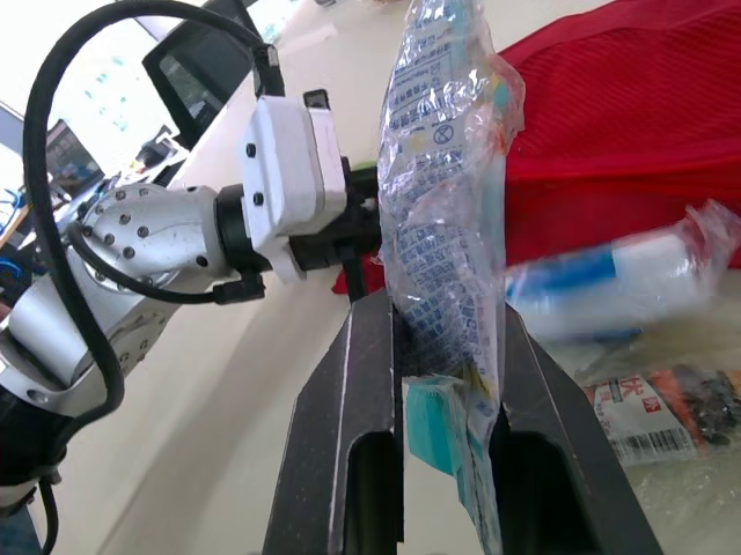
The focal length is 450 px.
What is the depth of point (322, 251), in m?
0.226
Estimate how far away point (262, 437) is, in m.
0.250
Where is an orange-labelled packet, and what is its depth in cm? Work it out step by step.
Location: (660, 405)
Opposite edges: (660, 371), (679, 458)
Span in the image = √((679 − 660)² + (458 − 371)²) = 89 px
Physical span ≈ 2.5 cm
Distance from the camera = focal length × physical span / span in the image = 450 × 2.5 / 89 = 12.6 cm
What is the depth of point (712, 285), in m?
0.151
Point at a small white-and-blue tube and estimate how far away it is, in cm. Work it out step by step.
Location: (625, 279)
Opposite edges: (617, 239), (646, 324)
Span in the image = √((646 − 617)² + (324 − 239)²) = 90 px
Physical span ≈ 3.5 cm
Distance from the camera = focal length × physical span / span in the image = 450 × 3.5 / 90 = 17.5 cm
